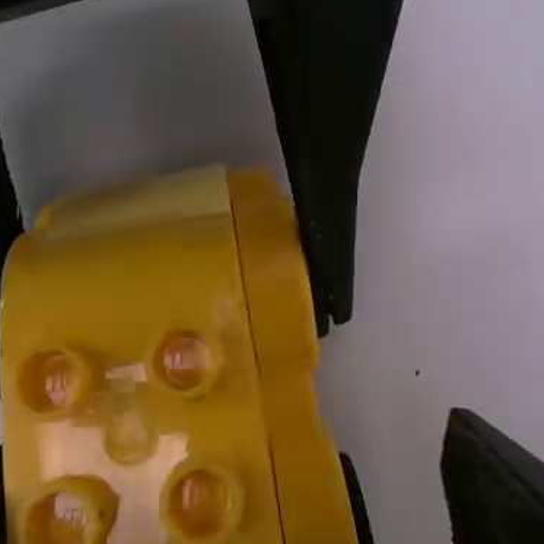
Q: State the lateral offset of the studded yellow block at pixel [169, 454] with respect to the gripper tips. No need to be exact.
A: I'd say 1 cm to the left.
